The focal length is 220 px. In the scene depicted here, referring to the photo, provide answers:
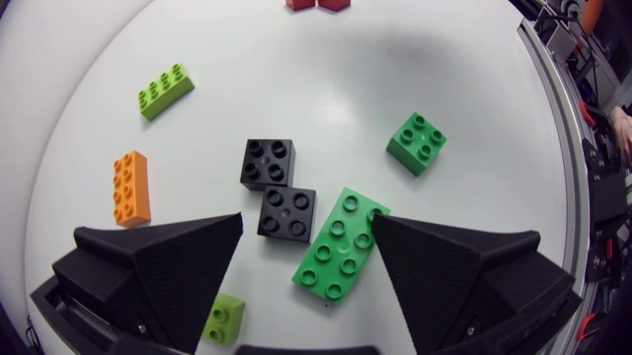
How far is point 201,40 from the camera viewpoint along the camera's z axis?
24.2 cm

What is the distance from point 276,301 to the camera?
0.408 ft

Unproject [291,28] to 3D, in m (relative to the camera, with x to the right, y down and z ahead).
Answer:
(-0.016, -0.153, 0.228)

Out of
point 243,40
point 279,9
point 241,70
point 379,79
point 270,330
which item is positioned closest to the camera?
point 270,330

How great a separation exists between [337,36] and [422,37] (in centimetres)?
10.3

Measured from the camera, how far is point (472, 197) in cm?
13.5

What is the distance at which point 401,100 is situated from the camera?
17.4 centimetres

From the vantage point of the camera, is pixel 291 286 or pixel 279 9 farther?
pixel 279 9

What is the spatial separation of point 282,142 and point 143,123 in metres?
0.174

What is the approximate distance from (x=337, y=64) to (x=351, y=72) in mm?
16

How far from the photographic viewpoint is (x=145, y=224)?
0.496 ft

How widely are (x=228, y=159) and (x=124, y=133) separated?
0.154m

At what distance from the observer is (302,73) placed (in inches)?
7.69

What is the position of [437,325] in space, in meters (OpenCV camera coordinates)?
(0.041, 0.051, 0.045)

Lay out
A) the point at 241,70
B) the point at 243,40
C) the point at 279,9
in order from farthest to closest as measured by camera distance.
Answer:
the point at 279,9
the point at 243,40
the point at 241,70

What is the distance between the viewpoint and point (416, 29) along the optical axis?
0.215m

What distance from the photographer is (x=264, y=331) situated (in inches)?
4.55

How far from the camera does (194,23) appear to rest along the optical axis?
270mm

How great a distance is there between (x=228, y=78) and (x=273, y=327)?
21.8 centimetres

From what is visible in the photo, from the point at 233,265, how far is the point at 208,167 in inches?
3.09

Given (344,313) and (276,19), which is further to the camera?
(276,19)

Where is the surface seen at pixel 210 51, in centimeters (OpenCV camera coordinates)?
(-11.3, -12.9, 22.8)
